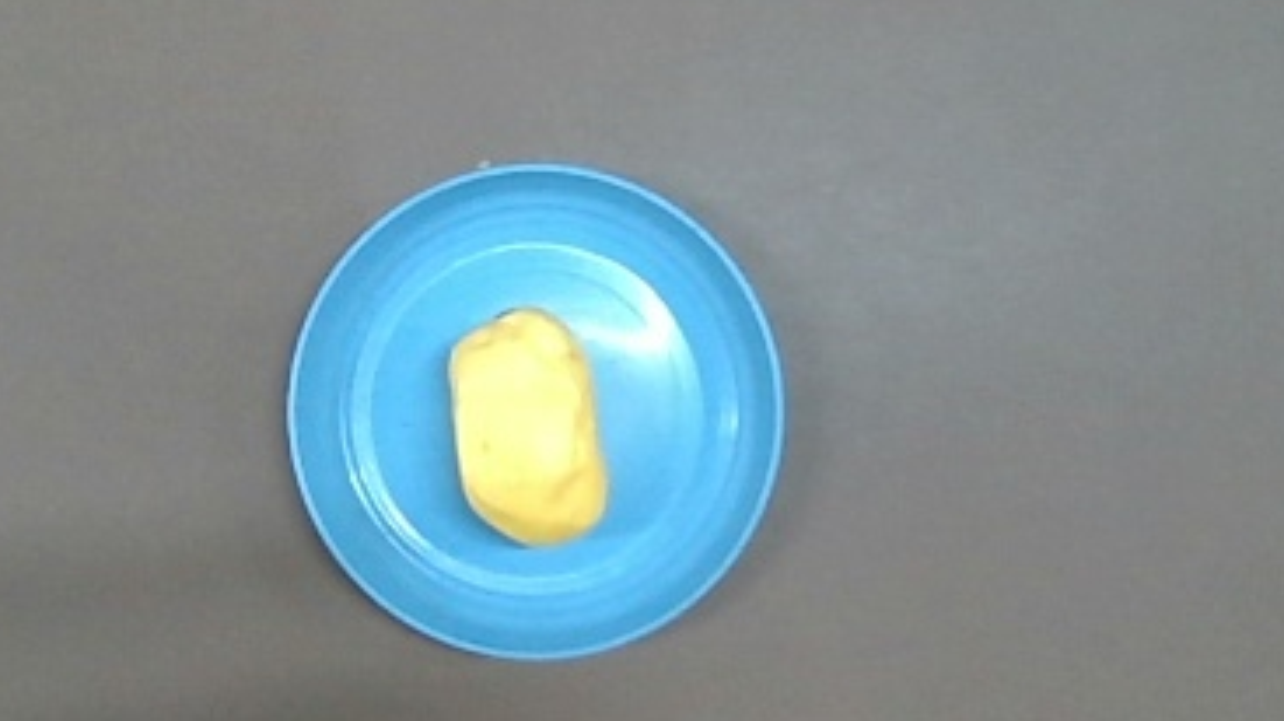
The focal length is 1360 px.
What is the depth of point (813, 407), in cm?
55.8
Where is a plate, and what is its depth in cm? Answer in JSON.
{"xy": [582, 243], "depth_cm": 54.9}
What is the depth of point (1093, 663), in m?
0.562
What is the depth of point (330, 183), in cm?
55.6
